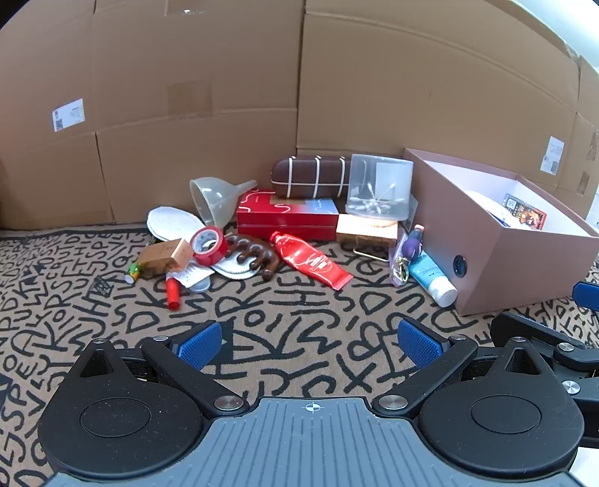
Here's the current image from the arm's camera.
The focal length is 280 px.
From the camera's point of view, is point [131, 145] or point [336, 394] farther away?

Point [131, 145]

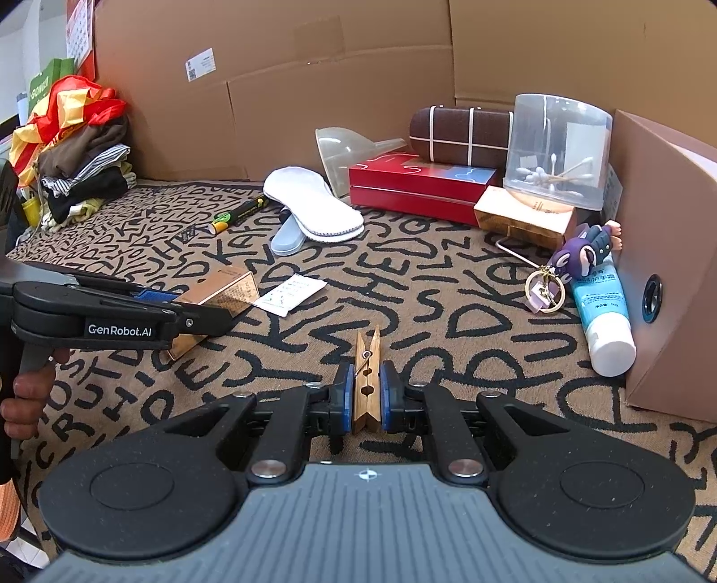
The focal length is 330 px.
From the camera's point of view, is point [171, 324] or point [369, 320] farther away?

Point [369, 320]

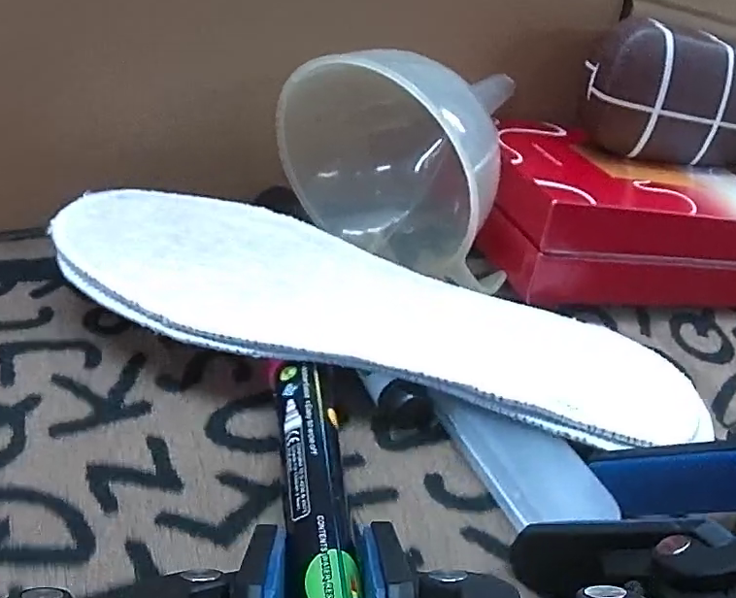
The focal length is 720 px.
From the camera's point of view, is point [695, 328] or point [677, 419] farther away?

Point [695, 328]

